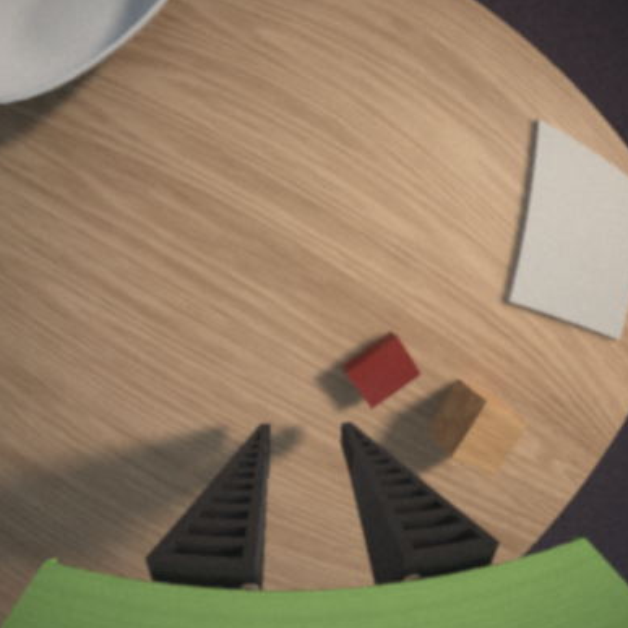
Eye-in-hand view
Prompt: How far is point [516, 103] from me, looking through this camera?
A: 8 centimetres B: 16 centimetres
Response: B: 16 centimetres

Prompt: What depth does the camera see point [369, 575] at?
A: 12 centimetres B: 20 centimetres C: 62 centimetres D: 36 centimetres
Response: B: 20 centimetres

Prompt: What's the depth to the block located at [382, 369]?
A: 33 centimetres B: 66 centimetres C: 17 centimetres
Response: C: 17 centimetres

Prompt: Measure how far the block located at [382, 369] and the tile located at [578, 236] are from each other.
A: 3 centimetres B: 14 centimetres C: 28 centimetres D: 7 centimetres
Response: B: 14 centimetres

